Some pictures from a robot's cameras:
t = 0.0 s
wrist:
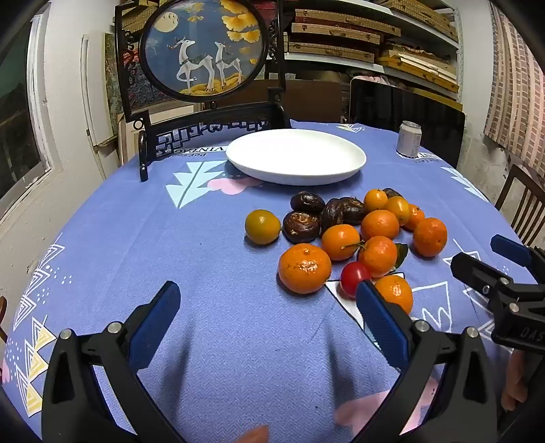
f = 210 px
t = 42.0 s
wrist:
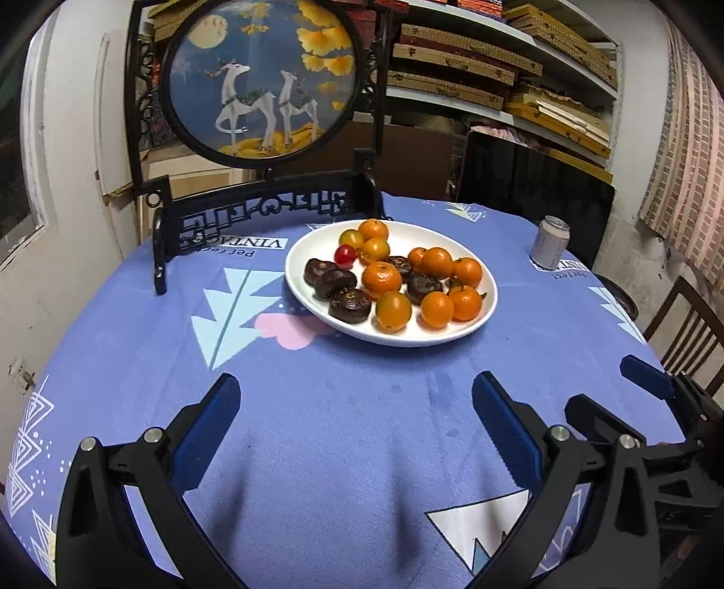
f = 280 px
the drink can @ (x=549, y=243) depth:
41 centimeters
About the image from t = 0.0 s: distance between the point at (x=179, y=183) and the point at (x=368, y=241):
30 centimeters
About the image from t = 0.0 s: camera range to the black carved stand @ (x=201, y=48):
32 centimeters
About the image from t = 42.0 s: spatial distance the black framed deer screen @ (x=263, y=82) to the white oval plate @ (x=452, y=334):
40 centimeters
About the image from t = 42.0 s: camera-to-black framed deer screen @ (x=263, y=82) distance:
28 centimeters
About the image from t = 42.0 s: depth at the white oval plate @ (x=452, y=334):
24 centimeters
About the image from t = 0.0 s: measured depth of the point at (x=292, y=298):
17 centimeters
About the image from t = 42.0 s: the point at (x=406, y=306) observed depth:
27 centimeters
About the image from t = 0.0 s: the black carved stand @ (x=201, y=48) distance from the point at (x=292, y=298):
51 centimeters
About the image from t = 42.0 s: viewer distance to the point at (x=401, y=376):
24 centimeters
